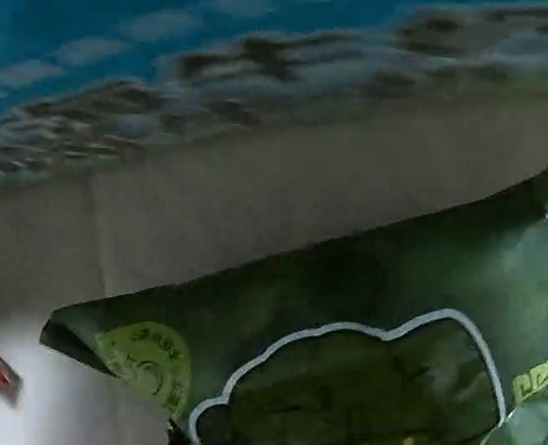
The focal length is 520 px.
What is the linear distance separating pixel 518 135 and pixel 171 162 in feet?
0.269

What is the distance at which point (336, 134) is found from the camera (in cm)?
11.7

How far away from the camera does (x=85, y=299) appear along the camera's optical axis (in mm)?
129

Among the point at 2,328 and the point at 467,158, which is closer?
the point at 467,158

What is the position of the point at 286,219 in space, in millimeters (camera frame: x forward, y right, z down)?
(118, 3, -1)

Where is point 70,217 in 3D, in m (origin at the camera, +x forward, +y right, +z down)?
(0.132, -0.055, -0.003)

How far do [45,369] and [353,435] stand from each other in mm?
92

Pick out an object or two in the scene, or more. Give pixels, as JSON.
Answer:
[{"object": "dark green snack bag", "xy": [372, 375]}]

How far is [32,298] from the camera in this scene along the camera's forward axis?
0.437 feet

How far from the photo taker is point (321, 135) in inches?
4.63

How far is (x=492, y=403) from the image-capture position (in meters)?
0.083

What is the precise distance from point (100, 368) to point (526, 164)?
0.377 ft

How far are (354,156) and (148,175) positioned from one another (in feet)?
0.165

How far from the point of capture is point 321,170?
0.384ft

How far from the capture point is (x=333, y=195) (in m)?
0.116

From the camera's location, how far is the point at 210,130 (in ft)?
0.383
